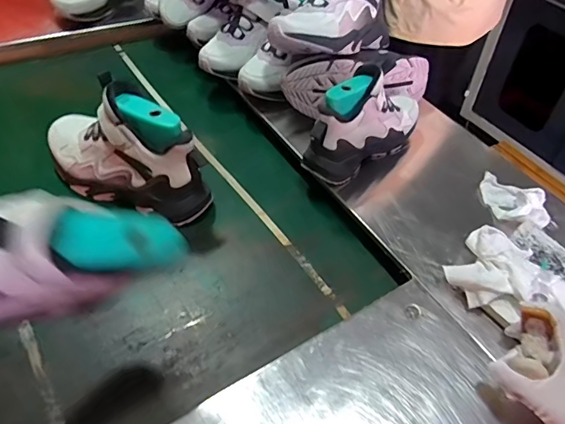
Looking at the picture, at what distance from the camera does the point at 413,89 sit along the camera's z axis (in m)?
0.774

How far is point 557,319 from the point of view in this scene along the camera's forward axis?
412 millimetres

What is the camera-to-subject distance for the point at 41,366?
49.0cm

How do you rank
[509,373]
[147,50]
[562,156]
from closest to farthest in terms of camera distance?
[509,373] < [147,50] < [562,156]

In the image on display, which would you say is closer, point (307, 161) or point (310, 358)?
point (310, 358)

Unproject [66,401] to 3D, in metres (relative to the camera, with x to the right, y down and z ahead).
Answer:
(-0.211, 0.186, 0.466)

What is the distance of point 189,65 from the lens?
90.7cm

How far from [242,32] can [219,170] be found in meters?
0.266

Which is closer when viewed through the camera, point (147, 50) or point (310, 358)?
point (310, 358)

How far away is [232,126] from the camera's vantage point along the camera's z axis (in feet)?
2.575

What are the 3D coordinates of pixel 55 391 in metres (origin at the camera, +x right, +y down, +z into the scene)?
(-0.224, 0.179, 0.473)

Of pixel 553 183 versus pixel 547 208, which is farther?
pixel 553 183

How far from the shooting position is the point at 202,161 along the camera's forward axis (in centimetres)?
72.7

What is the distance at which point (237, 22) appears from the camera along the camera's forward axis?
0.800 meters

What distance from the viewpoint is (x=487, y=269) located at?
1.692 feet

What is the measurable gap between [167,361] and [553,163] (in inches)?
67.06

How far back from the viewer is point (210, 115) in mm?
816

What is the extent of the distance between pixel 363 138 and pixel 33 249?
1.507ft

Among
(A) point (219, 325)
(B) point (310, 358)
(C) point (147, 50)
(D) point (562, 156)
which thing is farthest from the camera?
(D) point (562, 156)

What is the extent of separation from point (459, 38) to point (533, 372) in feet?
2.720

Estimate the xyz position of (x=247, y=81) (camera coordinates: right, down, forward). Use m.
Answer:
(-0.056, -0.216, 0.742)

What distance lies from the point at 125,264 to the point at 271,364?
0.709 feet

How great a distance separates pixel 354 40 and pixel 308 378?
52.5 cm
